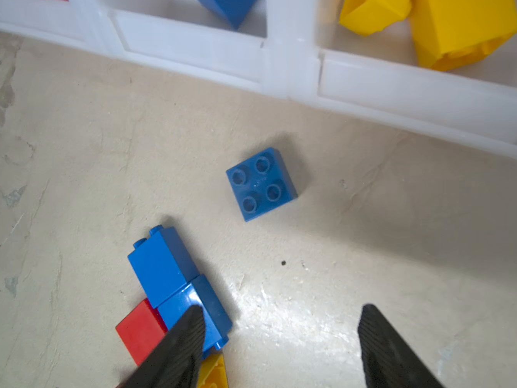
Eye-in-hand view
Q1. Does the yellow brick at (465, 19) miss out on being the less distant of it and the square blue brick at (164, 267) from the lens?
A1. No.

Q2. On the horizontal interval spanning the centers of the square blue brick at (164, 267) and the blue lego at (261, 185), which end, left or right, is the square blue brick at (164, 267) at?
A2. Left.

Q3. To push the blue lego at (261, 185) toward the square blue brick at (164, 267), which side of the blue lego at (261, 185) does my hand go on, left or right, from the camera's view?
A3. Right.

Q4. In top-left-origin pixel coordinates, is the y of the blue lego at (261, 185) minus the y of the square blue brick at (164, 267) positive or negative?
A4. Negative.

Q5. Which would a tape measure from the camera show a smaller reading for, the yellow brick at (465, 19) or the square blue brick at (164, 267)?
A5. The yellow brick.

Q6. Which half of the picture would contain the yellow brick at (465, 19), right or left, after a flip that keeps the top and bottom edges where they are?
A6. Left.

